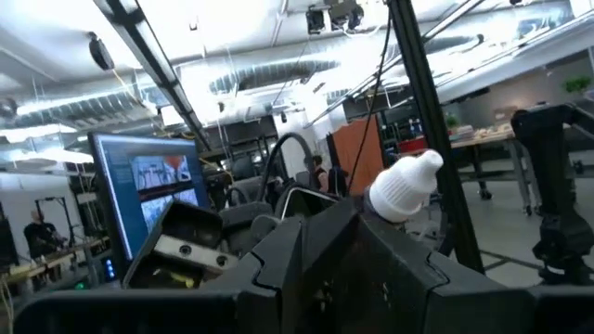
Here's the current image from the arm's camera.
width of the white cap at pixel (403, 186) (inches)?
0.6 inches.
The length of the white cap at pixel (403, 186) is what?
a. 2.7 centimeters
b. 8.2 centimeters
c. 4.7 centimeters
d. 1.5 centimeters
a
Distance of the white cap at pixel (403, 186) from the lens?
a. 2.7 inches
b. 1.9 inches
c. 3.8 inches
c
